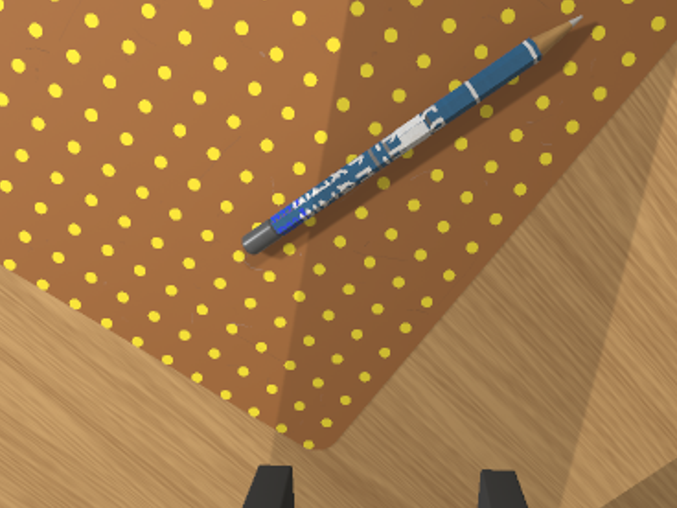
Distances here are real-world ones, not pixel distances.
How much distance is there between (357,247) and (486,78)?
77 mm

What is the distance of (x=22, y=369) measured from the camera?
25.1 cm

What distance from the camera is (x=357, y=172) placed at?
20.5 centimetres

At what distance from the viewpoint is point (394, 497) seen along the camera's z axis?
0.260 metres

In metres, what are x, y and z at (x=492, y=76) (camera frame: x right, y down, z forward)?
(0.052, -0.060, 0.192)

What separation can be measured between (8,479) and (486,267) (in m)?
0.235

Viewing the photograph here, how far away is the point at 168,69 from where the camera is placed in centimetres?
20.7

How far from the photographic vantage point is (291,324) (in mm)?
235

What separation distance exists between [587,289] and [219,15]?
0.557ft

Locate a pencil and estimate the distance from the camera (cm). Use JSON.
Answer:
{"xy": [405, 137], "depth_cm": 20.0}

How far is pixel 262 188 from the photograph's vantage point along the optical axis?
8.60 inches

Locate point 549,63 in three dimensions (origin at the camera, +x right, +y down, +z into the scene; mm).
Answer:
(73, -66, 196)

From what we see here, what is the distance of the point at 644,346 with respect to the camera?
0.227 m

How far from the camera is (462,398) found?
0.241m
